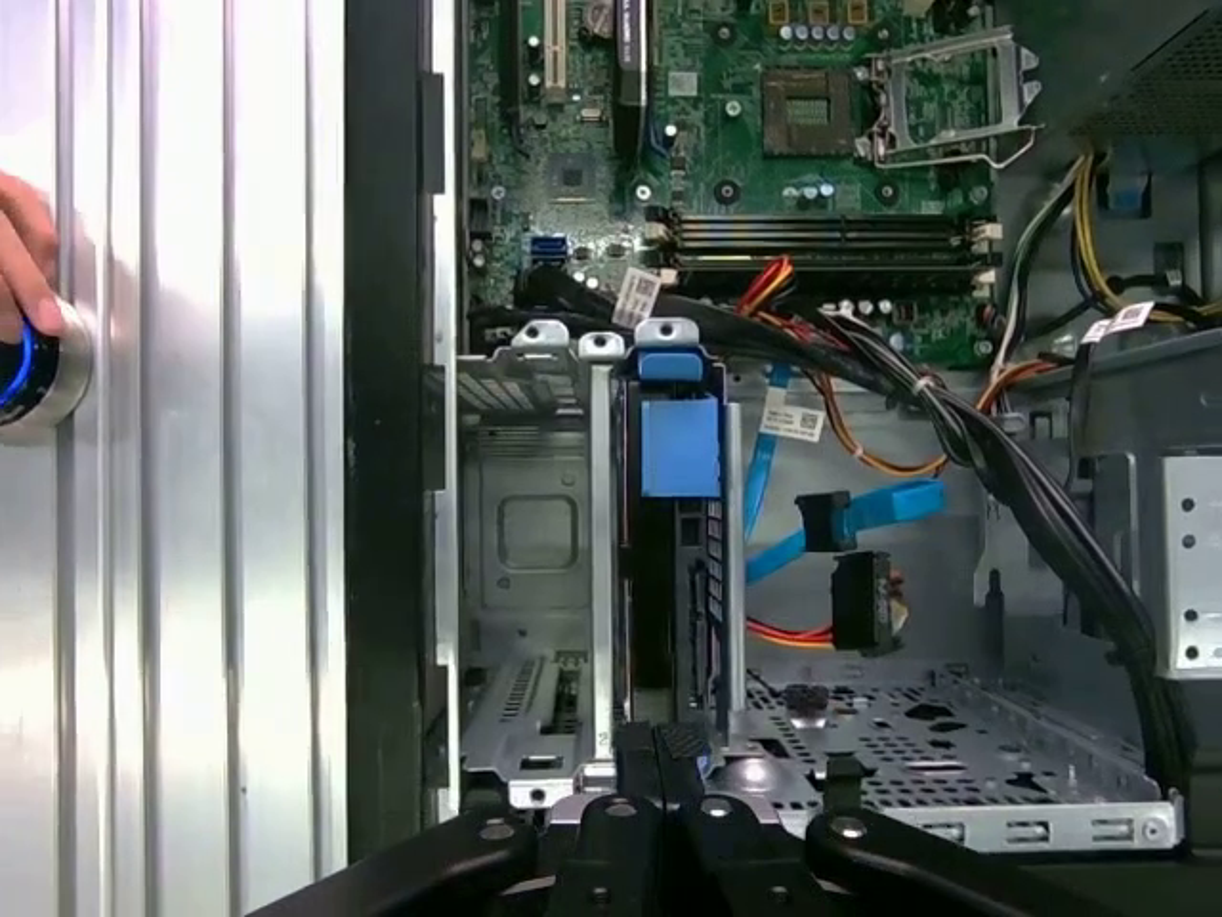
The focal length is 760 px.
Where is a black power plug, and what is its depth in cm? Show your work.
Position in the image: (862, 600)
Endpoints: (860, 555), (865, 650)
Span in the image = sqrt((865 - 860)^2 + (650 - 555)^2) = 95 px
Real span ≈ 2.3 cm
Depth = focal length * real span / span in the image = 760 * 2.3 / 95 = 18.4 cm
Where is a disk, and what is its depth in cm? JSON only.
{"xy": [669, 574], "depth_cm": 20.9}
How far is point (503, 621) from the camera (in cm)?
35.5
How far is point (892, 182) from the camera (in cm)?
35.0
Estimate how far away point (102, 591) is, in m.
0.358
